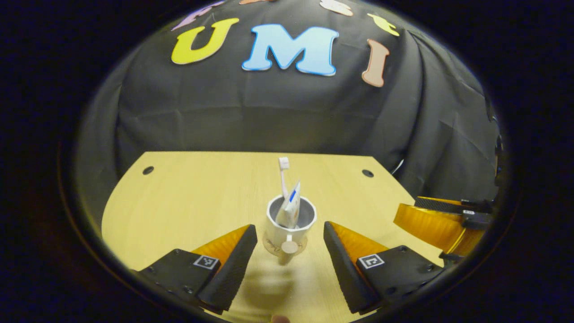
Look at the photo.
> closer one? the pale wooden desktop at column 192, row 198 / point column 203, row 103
The pale wooden desktop at column 192, row 198
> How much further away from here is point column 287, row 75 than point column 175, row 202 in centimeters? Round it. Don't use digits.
Nineteen centimetres
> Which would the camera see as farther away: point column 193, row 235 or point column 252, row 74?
Point column 252, row 74
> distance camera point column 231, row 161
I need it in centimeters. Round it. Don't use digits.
Forty-four centimetres
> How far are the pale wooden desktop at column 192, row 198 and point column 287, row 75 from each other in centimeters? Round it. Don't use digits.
Fifty-four centimetres
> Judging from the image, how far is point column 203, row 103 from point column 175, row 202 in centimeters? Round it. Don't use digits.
Forty-four centimetres
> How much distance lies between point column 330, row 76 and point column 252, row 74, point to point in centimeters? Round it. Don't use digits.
Thirty centimetres
